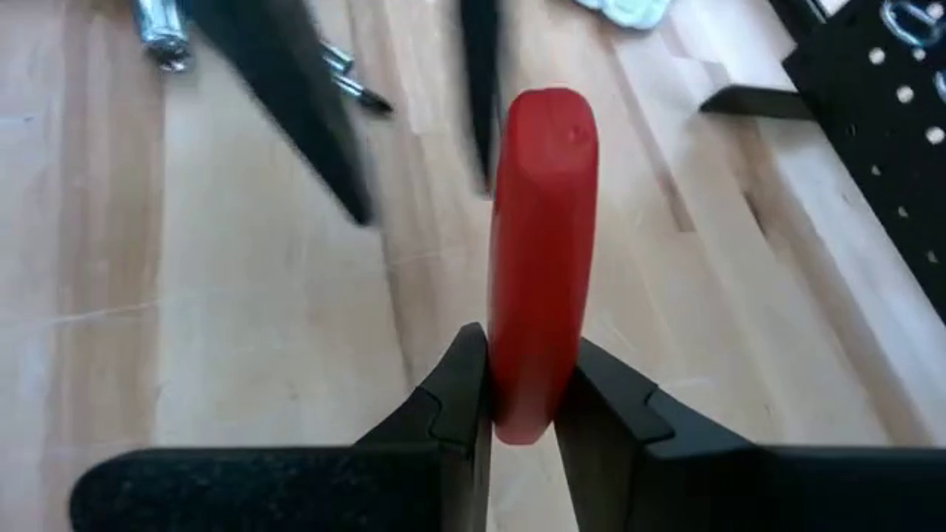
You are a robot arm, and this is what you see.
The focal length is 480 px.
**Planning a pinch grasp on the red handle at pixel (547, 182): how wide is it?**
To grasp the red handle at pixel (547, 182), the gripper must open about 0.014 m.

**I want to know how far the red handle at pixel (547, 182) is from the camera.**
Relative to the camera, the red handle at pixel (547, 182) sits at a depth of 0.060 m.

